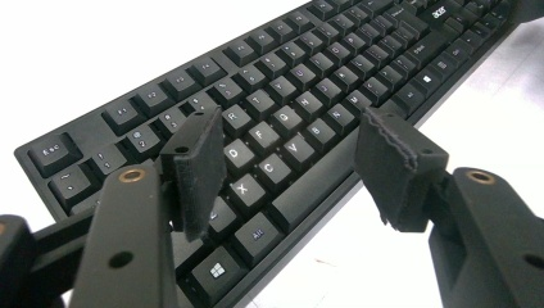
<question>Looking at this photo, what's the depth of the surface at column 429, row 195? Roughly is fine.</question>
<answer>Roughly 8cm from the viewpoint.</answer>
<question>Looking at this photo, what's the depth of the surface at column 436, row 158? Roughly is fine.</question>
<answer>Roughly 8cm from the viewpoint.</answer>
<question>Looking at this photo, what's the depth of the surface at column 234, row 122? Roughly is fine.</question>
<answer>Roughly 16cm from the viewpoint.</answer>
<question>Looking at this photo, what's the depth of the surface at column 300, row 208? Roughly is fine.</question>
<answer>Roughly 14cm from the viewpoint.</answer>
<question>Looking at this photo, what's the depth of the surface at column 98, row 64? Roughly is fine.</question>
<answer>Roughly 19cm from the viewpoint.</answer>
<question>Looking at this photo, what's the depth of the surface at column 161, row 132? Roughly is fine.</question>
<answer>Roughly 15cm from the viewpoint.</answer>
